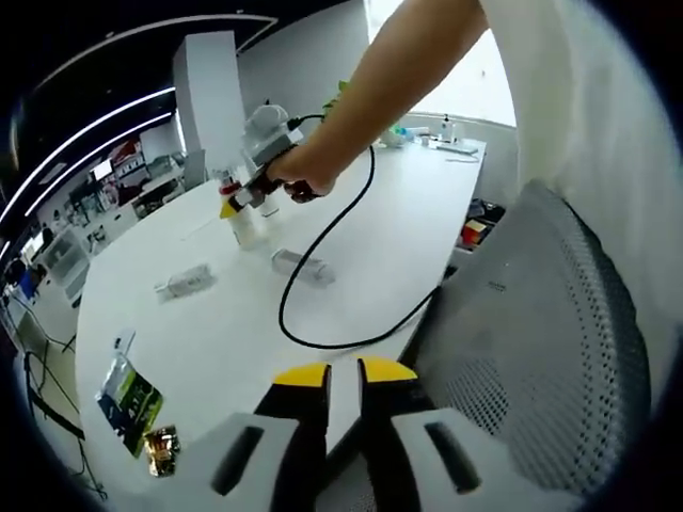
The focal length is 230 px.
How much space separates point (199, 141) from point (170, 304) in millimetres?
2771

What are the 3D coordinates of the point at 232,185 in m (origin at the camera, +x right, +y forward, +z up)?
(-0.190, 0.330, 0.120)

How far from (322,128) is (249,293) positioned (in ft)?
0.810

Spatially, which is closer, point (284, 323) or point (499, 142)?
point (284, 323)

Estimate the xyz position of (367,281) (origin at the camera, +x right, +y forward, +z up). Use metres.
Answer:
(0.031, 0.309, -0.034)

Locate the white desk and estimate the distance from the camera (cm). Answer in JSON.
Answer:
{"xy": [363, 245], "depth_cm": 37.7}

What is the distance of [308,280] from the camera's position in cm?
31.5

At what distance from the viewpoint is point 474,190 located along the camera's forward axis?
1.815 ft

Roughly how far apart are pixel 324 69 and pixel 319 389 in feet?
10.393

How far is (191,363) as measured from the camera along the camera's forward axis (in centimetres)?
21.2

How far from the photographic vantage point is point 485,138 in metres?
1.597

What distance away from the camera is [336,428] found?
0.160 meters

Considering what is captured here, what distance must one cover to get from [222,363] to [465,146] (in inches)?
56.37

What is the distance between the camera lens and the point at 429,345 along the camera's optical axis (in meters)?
0.221

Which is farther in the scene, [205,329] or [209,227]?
[209,227]

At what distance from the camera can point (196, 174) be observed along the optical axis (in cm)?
168.4

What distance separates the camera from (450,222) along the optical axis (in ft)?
1.355

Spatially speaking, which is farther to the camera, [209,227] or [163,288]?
[209,227]

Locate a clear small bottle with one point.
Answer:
[317, 271]
